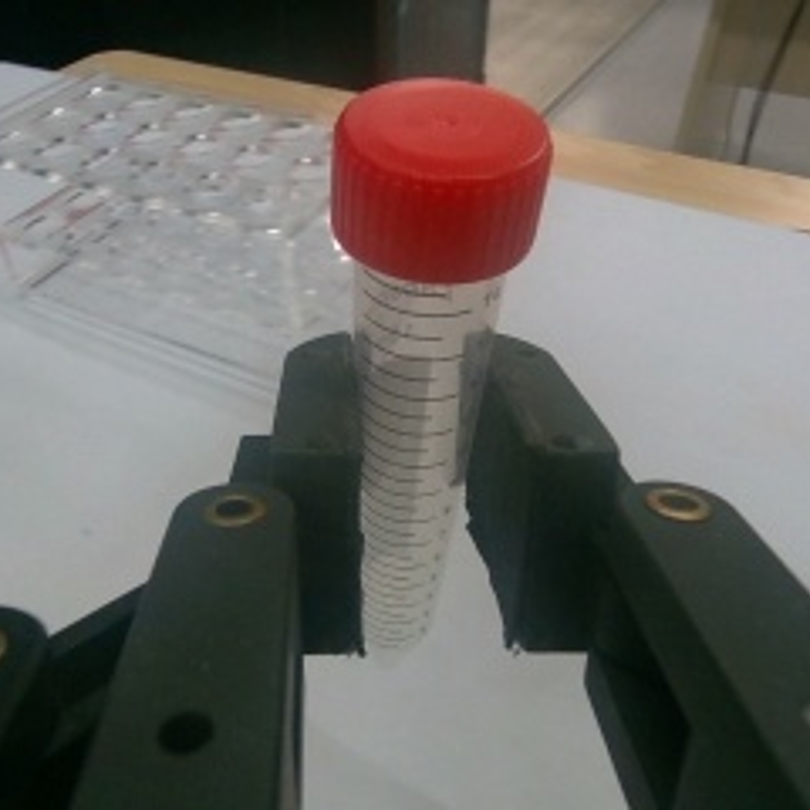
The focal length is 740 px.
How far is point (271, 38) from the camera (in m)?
1.373
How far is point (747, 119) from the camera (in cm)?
134.4
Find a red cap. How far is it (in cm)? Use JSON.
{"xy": [443, 143], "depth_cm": 6.2}
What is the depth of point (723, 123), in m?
1.392
